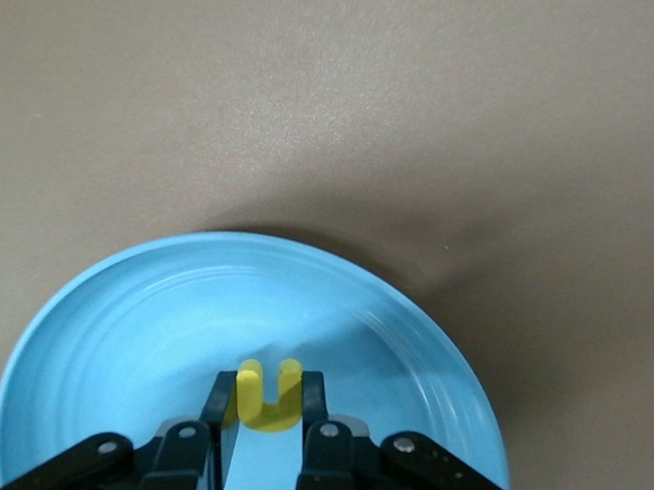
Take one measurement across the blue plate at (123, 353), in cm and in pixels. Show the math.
Physical span ~ 16.4 cm
Opposite edges: (10, 359), (464, 360)
Span in pixels = sqrt((464 - 10)**2 + (360 - 359)**2) = 454 px
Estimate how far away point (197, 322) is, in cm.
17.5
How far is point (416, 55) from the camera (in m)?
0.156
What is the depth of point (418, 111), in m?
0.158
